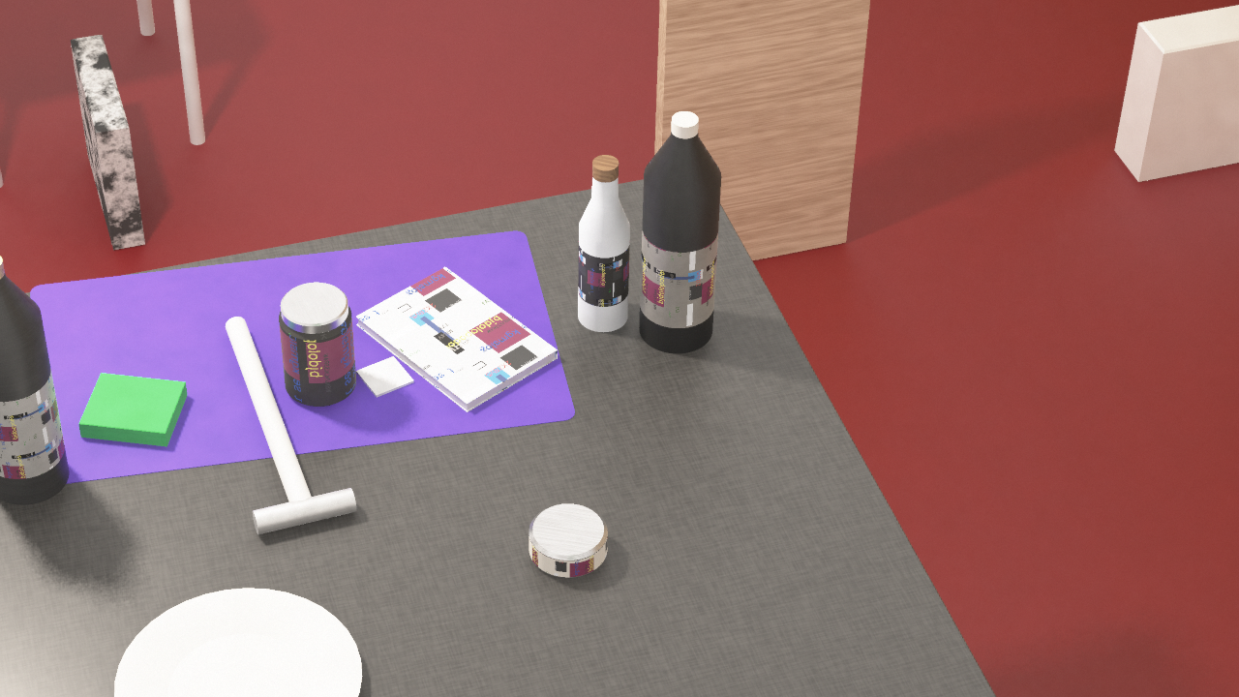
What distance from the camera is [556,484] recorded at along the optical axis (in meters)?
2.816

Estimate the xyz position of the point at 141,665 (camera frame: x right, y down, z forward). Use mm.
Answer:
(-490, 325, 2591)

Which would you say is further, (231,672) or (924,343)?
(924,343)

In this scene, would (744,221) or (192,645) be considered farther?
(744,221)

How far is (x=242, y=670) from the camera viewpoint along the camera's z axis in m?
2.600

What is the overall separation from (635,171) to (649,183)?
185.1 cm

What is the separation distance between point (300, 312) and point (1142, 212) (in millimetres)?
2235

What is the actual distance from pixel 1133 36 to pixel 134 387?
2.760 m

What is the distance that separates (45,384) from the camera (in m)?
2.694

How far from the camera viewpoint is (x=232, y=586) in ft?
8.833

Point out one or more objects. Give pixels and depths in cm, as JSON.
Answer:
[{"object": "box", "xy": [133, 409], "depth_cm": 286.0}, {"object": "hammer", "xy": [281, 448], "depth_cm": 281.3}]

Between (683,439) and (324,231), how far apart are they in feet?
5.909

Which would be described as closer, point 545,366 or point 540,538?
point 540,538

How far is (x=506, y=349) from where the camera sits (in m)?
2.960

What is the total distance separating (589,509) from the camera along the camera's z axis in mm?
2738

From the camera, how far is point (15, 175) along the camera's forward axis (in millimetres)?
4646

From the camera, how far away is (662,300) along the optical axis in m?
2.933

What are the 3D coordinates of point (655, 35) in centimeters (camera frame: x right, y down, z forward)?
(7.2, -62.3, 502.0)
